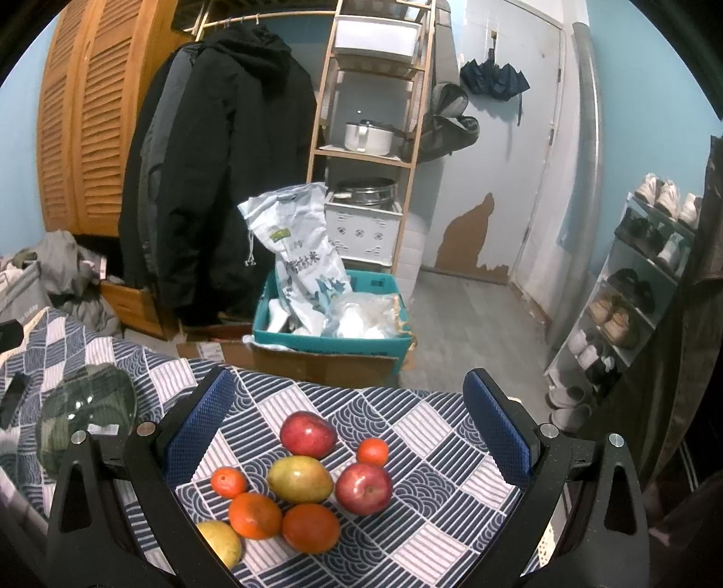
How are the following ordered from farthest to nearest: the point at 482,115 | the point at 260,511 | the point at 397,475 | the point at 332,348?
1. the point at 482,115
2. the point at 332,348
3. the point at 397,475
4. the point at 260,511

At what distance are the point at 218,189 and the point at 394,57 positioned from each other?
592 millimetres

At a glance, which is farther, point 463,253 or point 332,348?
point 463,253

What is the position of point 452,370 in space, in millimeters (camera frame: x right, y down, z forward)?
(415, 313, 1046)

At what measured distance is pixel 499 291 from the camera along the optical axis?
1.667 metres

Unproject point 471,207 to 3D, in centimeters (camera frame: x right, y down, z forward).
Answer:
(72.6, -50.8, 150.7)

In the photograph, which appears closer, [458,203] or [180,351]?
[180,351]

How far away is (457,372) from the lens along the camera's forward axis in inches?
40.90

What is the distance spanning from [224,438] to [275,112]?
0.779 m

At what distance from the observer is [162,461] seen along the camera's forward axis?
0.181 ft

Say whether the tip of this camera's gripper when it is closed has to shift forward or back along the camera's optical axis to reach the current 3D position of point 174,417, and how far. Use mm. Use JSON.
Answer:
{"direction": "back", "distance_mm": 59}

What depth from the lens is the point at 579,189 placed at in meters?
1.095

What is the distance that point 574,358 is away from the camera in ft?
3.010

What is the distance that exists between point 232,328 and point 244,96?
68.9 centimetres

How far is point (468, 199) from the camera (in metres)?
1.482

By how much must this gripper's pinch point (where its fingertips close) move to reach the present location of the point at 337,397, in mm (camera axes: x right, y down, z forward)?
(-20, 126, 285)

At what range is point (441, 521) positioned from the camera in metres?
0.267

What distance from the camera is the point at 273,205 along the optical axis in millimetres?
572

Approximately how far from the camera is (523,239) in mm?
1573

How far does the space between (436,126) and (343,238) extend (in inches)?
17.51

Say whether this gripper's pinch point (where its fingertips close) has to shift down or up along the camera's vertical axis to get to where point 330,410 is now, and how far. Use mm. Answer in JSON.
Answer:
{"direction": "down", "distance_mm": 144}

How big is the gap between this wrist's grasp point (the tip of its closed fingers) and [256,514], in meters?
0.249

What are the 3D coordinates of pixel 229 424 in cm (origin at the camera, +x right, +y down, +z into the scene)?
(-18.0, 19.7, 35.6)

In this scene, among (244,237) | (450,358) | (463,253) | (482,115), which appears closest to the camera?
(244,237)

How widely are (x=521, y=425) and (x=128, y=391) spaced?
48.5 cm

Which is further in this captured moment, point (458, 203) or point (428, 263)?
point (428, 263)

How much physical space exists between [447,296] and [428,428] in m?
1.227
